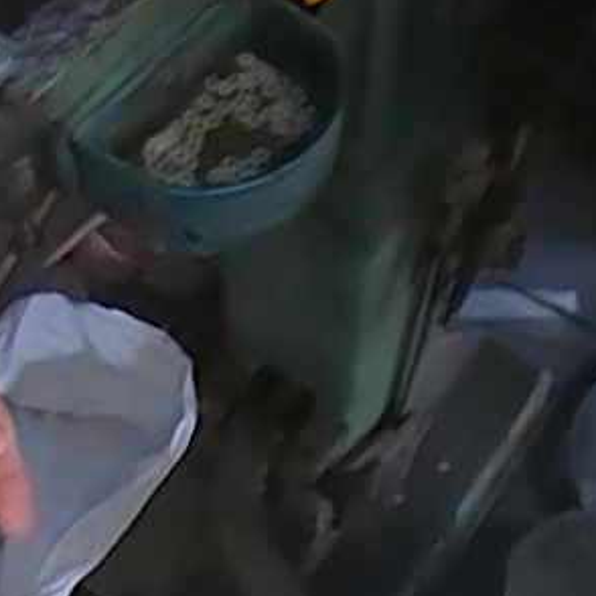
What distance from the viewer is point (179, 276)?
1.631m

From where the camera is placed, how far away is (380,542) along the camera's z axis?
1.354 m

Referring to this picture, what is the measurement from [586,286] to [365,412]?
19.05 inches

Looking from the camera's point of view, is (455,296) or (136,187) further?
(455,296)

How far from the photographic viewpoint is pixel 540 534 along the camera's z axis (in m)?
1.447

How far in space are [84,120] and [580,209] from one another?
121.8cm

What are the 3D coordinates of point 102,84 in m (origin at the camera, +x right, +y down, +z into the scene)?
(-0.103, -0.113, 0.642)

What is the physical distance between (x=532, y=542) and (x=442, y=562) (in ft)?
0.337

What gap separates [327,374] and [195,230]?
0.559 m

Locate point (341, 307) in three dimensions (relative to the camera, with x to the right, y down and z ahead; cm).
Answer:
(3.8, 0.7, 108.9)

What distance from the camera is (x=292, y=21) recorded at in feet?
2.328

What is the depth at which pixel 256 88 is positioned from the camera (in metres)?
0.745

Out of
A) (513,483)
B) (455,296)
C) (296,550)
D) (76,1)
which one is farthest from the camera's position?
(513,483)

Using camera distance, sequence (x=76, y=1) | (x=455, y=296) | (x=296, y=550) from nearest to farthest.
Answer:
(x=76, y=1) < (x=455, y=296) < (x=296, y=550)

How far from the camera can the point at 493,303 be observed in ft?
5.276

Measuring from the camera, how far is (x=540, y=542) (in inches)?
56.20

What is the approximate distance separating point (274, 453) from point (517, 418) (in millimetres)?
313

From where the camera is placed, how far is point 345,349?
113.2 cm

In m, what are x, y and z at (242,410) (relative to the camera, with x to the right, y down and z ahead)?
(-0.057, 0.114, 1.271)

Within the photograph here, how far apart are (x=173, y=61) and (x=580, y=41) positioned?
0.384 m

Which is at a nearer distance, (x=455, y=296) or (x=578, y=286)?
(x=455, y=296)

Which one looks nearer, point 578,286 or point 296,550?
point 296,550

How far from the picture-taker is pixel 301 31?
0.710m
